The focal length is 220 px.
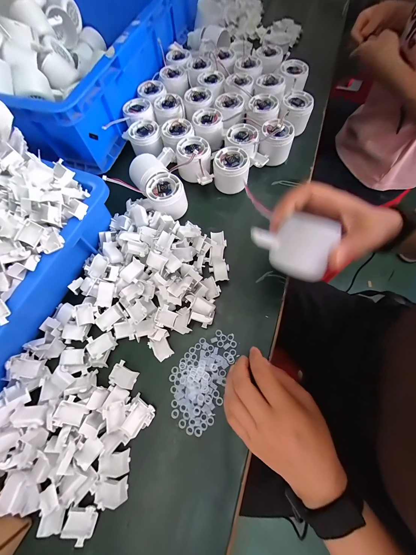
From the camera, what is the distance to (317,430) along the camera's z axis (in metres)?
0.215

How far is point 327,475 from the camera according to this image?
20.0 cm

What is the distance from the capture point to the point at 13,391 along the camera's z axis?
26.2 cm

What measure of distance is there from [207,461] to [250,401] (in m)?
0.090

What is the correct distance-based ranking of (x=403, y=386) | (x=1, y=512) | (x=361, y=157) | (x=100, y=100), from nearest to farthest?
(x=1, y=512) → (x=403, y=386) → (x=100, y=100) → (x=361, y=157)

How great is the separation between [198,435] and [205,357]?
8.3 centimetres

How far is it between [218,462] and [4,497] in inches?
8.75

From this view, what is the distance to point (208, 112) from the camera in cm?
39.6

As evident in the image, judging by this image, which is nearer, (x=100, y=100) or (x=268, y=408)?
(x=268, y=408)

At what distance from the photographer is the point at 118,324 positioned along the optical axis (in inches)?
11.57

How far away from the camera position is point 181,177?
1.284 feet

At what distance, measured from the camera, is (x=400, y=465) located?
25.4cm

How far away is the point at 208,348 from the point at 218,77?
52.0 centimetres

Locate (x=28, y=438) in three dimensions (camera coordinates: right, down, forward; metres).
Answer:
(-0.190, 0.170, 0.228)

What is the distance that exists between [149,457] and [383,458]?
0.920 ft

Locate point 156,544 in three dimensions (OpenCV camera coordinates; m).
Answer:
(-0.053, 0.270, 0.218)

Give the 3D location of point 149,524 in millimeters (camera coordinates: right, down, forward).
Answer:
(-61, 256, 224)

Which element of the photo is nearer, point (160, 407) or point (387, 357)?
point (160, 407)

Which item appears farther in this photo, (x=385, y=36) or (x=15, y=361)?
(x=385, y=36)

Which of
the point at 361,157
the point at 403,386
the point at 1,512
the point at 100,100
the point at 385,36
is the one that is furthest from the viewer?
the point at 361,157

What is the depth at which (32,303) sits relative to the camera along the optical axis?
0.965 feet

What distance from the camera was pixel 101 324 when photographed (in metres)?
0.289

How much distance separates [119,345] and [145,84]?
500 millimetres
